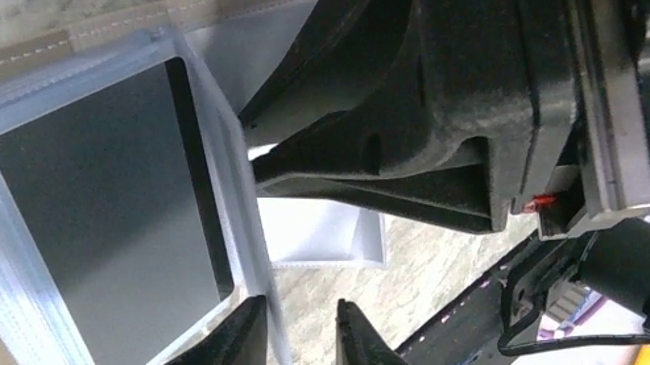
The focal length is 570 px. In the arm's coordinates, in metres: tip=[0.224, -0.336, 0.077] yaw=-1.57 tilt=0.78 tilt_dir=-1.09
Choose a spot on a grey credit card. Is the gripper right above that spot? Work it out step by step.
Grey credit card: at (110, 233)
Where the gripper would land: (209, 239)
Offset right in the image ~ -0.032 m
Offset up in the image ~ 0.017 m
Image right, in the arm's axes = (cos(yaw), sin(yaw)) = (cos(-1.57), sin(-1.57)) = (0.001, -1.000)
Image up, in the arm's axes = (-sin(yaw), cos(yaw)) = (1.000, 0.001)
Move = offset right * image right + offset up * image up = -0.032 * (0.001, -1.000) + 0.017 * (1.000, 0.001) = (0.017, 0.032) m
Target = tip + move = (0.224, -0.336) + (0.017, 0.032) = (0.241, -0.304) m
Length of the move = sqrt(0.017**2 + 0.032**2) = 0.036 m
Lined up (within 0.02 m)? 0.036 >= 0.02, so no
